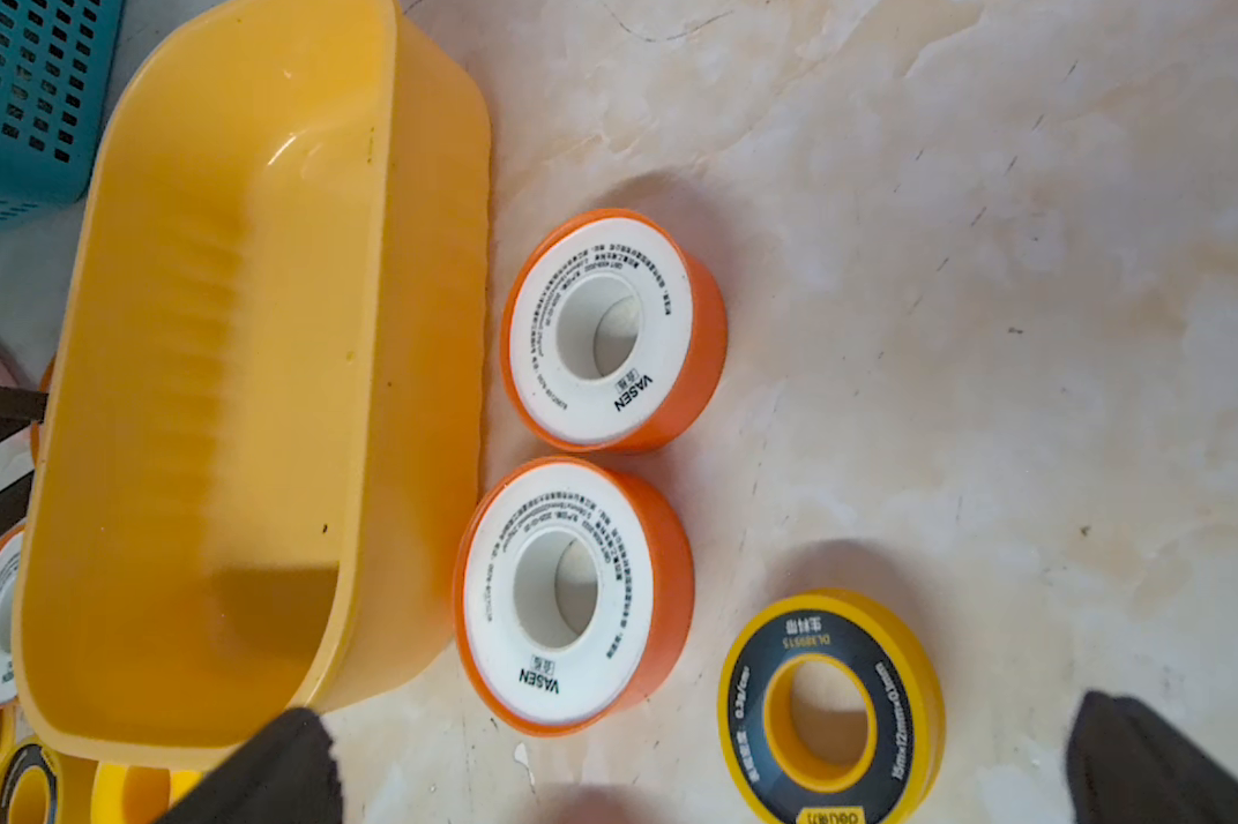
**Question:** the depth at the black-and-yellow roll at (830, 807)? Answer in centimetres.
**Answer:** 19.1 centimetres.

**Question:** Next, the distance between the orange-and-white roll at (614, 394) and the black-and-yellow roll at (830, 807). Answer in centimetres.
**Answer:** The distance is about 11.7 centimetres.

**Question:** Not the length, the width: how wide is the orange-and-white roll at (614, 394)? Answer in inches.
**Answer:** 3.0 inches or so.

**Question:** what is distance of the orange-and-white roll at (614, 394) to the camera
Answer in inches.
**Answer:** Estimated at 9.3 inches.

